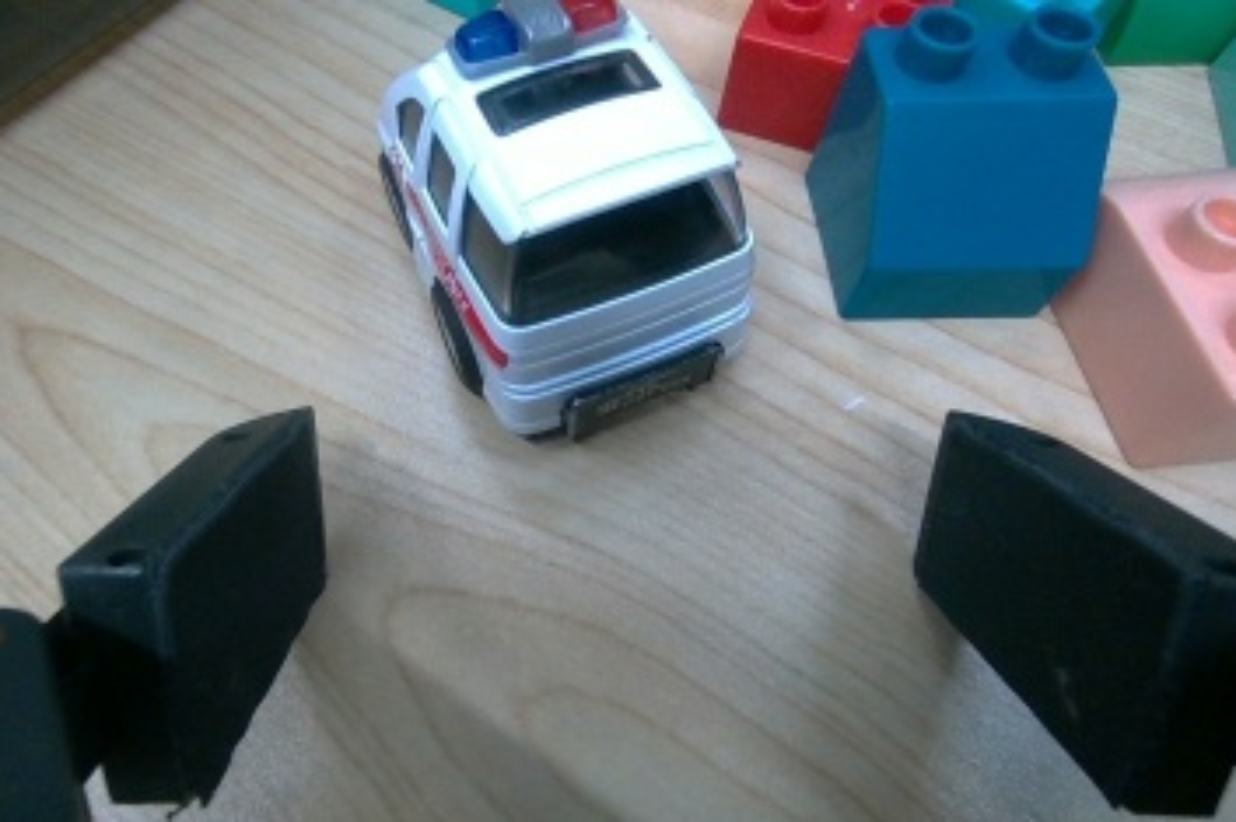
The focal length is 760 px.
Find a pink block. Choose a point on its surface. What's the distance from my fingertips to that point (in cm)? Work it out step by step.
Where the fingertips would meet: pixel (605, 463), depth ≈ 11.2 cm
Pink block: pixel (1206, 316), depth ≈ 9.6 cm
Ahead = object depth - fingertip depth = 9.6 - 11.2 = -1.6 cm
Right of the fingertips ≈ 7.6 cm
Down from the fingertips ≈ -2.0 cm
Straight-line distance = √(ahead² + right² + down²) = √((-1.6)² + 7.6² + (-2.0)²) = 8.0 cm
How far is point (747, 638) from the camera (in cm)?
9.7
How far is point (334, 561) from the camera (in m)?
0.102
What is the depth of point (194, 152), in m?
0.138
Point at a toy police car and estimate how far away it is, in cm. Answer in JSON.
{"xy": [565, 211], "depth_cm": 8.1}
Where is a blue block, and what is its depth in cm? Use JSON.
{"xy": [964, 166], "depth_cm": 10.5}
